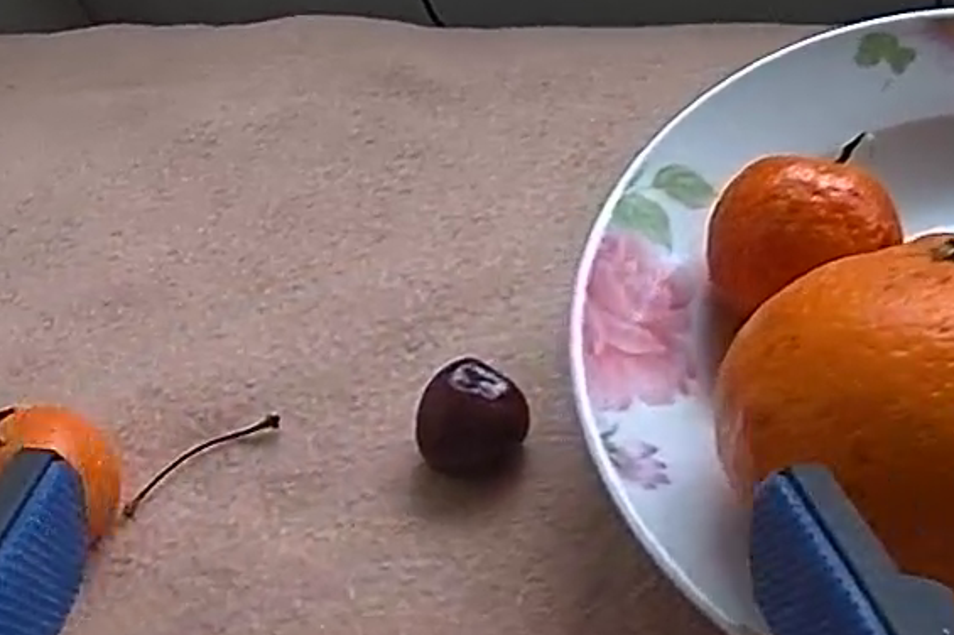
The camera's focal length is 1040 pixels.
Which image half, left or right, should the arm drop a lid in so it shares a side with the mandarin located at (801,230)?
right
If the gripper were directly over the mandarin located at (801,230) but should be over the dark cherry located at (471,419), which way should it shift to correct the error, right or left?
left
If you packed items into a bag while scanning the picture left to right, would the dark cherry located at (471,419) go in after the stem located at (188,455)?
yes
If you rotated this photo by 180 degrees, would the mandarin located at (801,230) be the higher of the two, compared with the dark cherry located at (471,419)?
no
